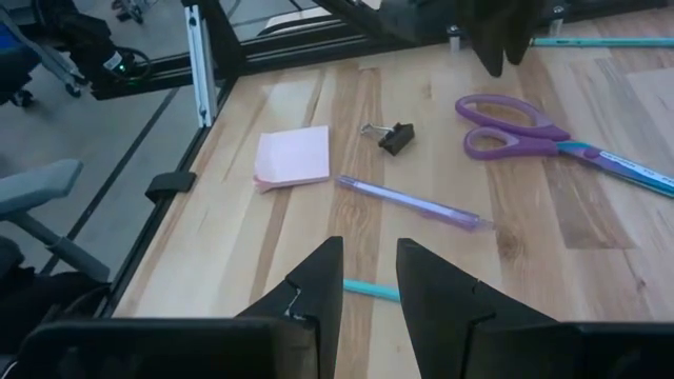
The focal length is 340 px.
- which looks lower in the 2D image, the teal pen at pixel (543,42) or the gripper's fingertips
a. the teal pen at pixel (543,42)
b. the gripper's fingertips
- b
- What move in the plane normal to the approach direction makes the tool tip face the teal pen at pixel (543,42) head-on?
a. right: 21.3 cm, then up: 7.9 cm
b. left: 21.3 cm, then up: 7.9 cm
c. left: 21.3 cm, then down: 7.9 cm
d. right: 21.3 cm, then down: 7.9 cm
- a
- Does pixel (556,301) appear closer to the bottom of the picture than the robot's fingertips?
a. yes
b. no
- a
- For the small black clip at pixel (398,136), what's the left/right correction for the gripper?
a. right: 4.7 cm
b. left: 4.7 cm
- a
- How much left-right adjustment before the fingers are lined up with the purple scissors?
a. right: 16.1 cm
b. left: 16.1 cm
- a
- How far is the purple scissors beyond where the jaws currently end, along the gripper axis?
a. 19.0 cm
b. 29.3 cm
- a
